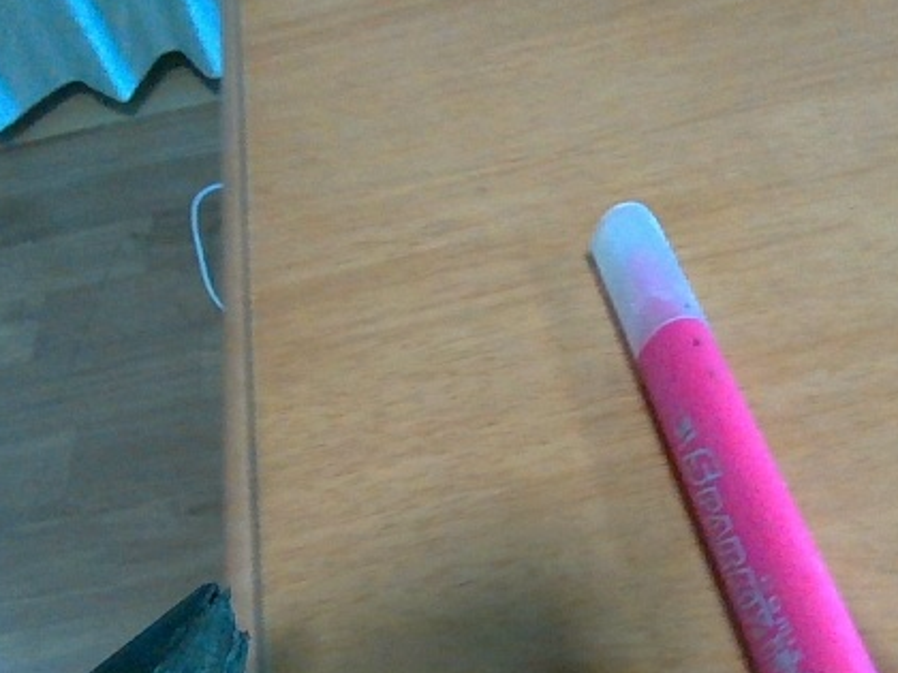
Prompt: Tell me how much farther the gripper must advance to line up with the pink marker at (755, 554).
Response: Around 1.2 inches.

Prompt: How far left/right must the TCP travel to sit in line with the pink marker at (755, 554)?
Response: Right by 1.3 inches.

